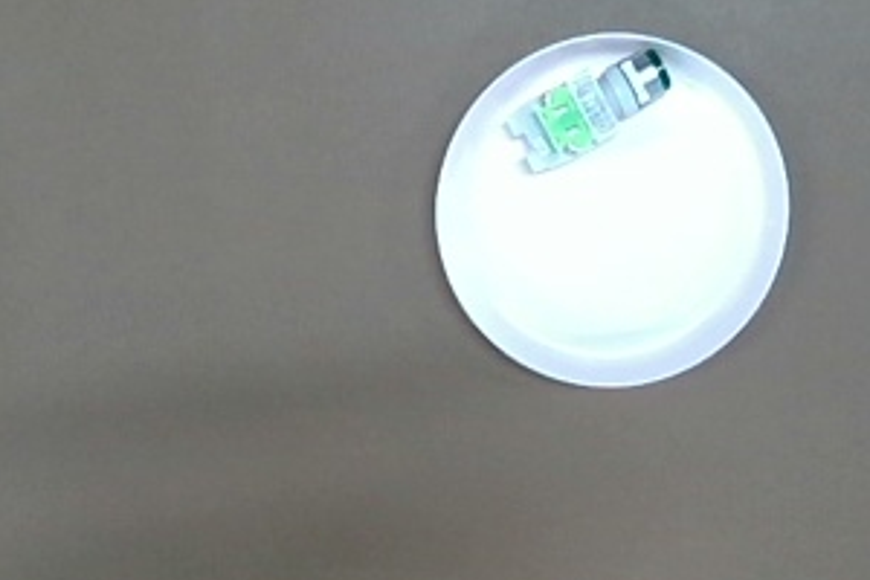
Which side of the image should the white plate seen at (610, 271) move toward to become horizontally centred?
Left.

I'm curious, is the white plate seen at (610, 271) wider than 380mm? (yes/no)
No.

